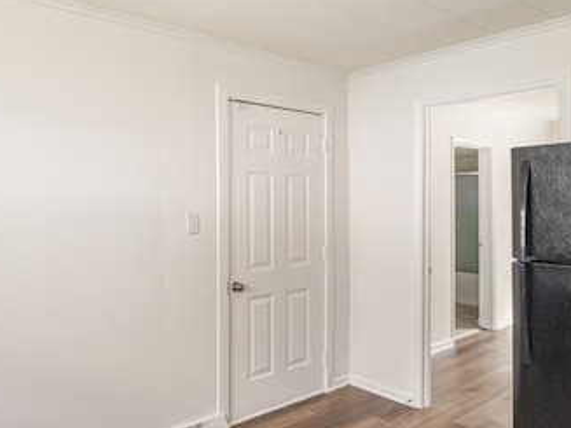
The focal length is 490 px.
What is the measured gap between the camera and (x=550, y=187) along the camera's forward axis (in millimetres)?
2155

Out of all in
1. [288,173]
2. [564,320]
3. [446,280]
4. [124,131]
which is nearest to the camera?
[564,320]

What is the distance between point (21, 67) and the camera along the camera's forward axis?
218 cm

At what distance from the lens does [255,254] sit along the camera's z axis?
3257 mm

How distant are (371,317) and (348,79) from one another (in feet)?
6.03

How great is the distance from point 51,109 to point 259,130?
54.2 inches

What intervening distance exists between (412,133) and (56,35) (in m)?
2.37

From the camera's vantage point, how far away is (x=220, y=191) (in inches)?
118

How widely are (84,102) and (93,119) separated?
0.32ft

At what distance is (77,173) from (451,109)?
370 cm

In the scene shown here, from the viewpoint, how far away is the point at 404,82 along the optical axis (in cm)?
359

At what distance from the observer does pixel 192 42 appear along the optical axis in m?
2.87

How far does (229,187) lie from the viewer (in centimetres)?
308

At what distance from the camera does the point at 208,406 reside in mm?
2977

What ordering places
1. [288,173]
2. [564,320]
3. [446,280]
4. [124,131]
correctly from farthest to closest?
[446,280], [288,173], [124,131], [564,320]

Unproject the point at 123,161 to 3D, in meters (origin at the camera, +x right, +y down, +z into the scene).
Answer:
(-0.88, -0.28, 2.54)

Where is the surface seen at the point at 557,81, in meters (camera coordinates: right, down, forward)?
(1.48, -0.73, 2.90)

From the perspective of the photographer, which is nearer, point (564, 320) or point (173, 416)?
point (564, 320)

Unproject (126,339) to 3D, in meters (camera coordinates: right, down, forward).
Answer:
(-0.87, 0.68, 2.57)

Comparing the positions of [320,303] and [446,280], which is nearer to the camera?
[320,303]

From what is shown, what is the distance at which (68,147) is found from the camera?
7.68 feet

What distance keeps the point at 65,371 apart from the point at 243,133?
1.76 metres

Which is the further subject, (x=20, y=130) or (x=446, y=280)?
(x=446, y=280)
